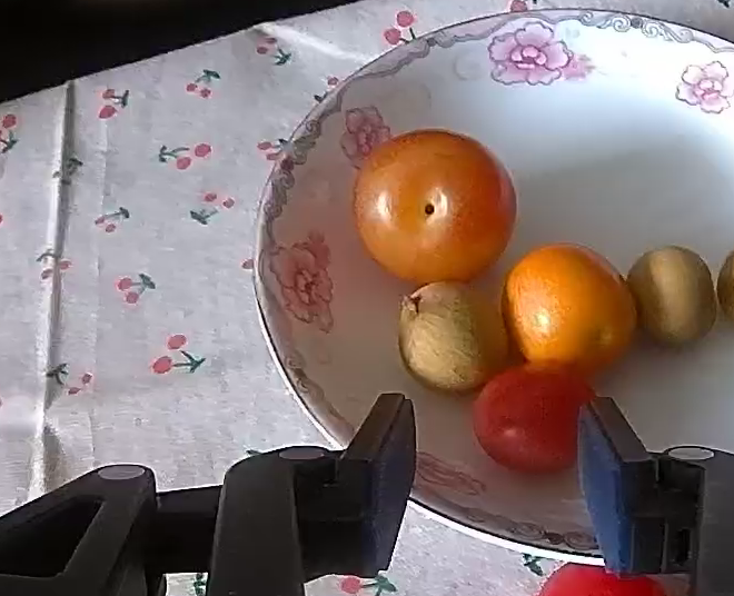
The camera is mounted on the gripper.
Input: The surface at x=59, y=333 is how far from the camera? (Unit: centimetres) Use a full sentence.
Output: The surface at x=59, y=333 appears at a camera distance of 24.2 cm.
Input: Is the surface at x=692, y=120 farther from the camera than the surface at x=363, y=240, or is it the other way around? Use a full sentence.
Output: Ranking the surface at x=692, y=120 and the surface at x=363, y=240 by depth, the farther comes out as the surface at x=692, y=120.
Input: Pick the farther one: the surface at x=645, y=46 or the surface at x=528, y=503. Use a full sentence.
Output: Of the surface at x=645, y=46 and the surface at x=528, y=503, the one farther from the camera is the surface at x=645, y=46.
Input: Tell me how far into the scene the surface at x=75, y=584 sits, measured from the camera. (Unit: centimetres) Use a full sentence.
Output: The depth of the surface at x=75, y=584 is 7.5 cm.
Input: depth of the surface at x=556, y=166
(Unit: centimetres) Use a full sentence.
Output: Measured from the camera, the surface at x=556, y=166 is 25.4 cm away.
